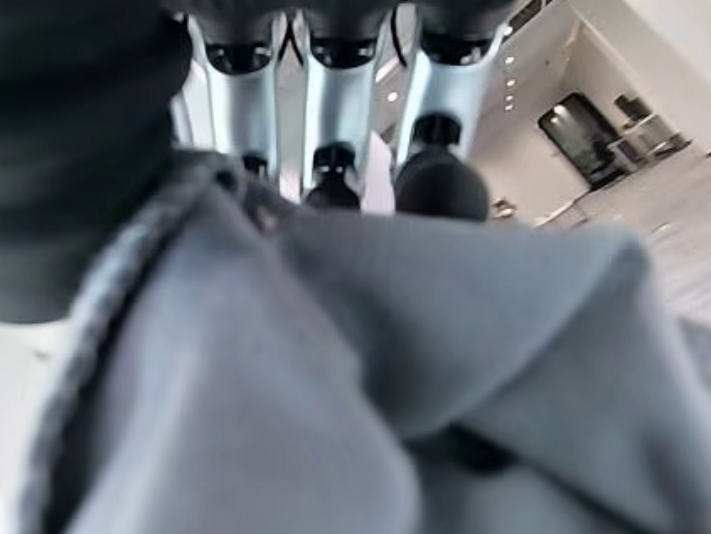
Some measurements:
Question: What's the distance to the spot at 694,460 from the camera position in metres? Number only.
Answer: 0.071

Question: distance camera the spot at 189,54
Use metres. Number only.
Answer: 0.071

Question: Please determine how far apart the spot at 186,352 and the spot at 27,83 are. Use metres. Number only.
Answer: 0.037

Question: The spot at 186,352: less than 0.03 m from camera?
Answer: No

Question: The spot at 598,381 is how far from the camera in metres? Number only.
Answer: 0.074

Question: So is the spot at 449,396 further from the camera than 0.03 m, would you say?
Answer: Yes

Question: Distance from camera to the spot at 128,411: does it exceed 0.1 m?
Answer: No

